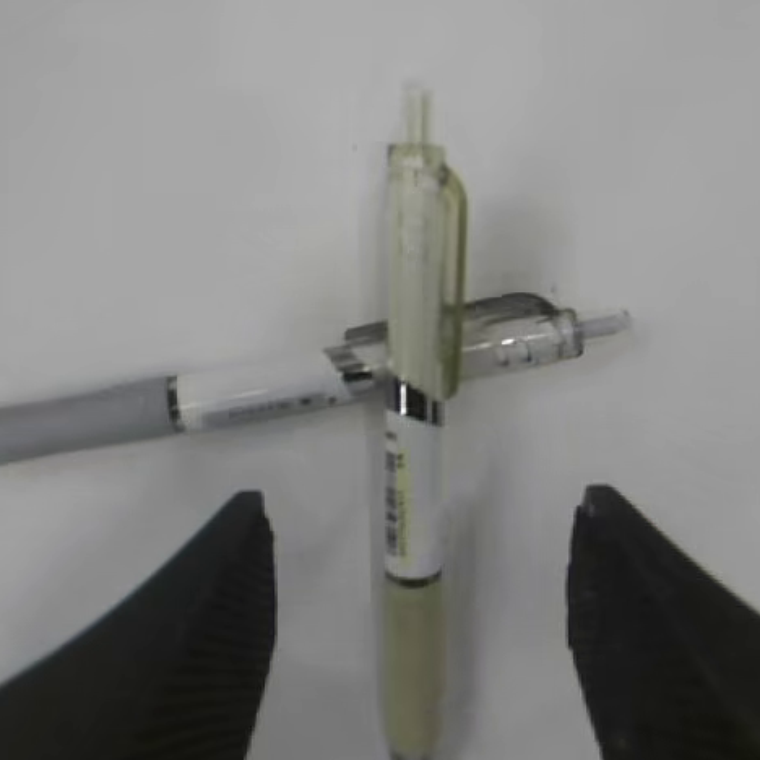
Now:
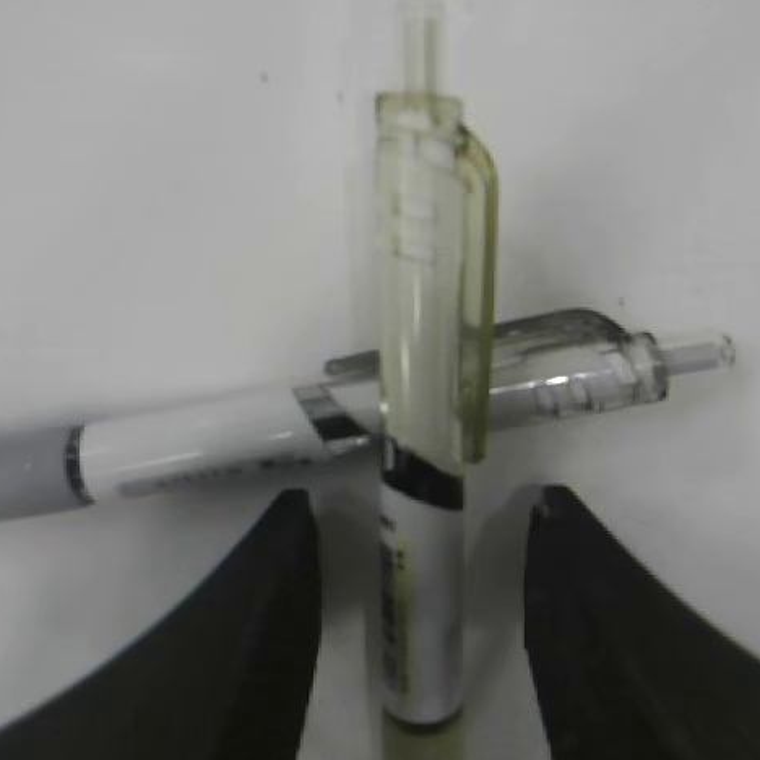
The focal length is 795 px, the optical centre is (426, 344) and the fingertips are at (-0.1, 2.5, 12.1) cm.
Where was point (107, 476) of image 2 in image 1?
[197, 408]
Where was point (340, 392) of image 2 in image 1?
[357, 350]
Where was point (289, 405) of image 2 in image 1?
[323, 359]
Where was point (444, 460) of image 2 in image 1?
[430, 393]
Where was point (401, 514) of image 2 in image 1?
[400, 428]
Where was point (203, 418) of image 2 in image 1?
[263, 368]
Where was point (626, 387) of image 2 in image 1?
[554, 346]
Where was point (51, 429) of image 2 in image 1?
[149, 382]
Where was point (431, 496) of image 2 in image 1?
[421, 415]
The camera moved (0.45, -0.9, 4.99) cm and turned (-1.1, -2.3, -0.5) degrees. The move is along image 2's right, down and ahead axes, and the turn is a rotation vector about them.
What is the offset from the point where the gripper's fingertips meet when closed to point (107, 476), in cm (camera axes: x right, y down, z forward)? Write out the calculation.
Same point in image 1: (197, 408)
Lens distortion: small
Corrected for the turn = (197, 408) rotated by (1.1, 2.3, 0.5) degrees = (231, 390)
Parallax in x = 231 - 107 = 124 px
Pixels from centre = 231 - 426 = -195 px
Depth = (focal length * move right - pixels from centre * move ahead) / parallax = (795 * 0.45 - (-195) * 4.99) / 124 = (357.75 - (-973.05)) / 124 = 1330.8 / 124 = 10.7 cm
Right of the camera = (x - centre x) * depth / focal length = (107 - 426) * 10.7 / 795 = -4.3 cm
Down from the camera = (y - centre y) * depth / focal length = (476 - 344) * 10.7 / 795 = 1.8 cm
Offset = (right, down, depth) - fingertips = (-4.3, 1.8, 10.7) - (-0.1, 2.5, 12.1) = (-4.2, -0.7, -1.4) cm
Between the fingers? maybe
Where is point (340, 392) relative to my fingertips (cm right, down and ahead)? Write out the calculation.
Same point in image 1: (357, 350)
Lens distortion: small
Corrected for the turn = (357, 350) rotated by (1.1, 2.3, 0.5) degrees = (389, 334)
Parallax in y = 334 - 392 = -58 px
Pixels from centre = 334 - 344 = -10 px
Depth = (focal length * move down - pixels from centre * move ahead) / parallax = (795 * (-0.9) - (-10) * 4.99) / (-58) = (-715.5 - (-49.9)) / (-58) = -665.6 / (-58) = 11.5 cm
Right of the camera = (x - centre x) * depth / focal length = (340 - 426) * 11.5 / 795 = -1.2 cm
Down from the camera = (y - centre y) * depth / focal length = (392 - 344) * 11.5 / 795 = 0.7 cm
Offset = (right, down, depth) - fingertips = (-1.2, 0.7, 11.5) - (-0.1, 2.5, 12.1) = (-1.1, -1.8, -0.6) cm
Between the fingers? no
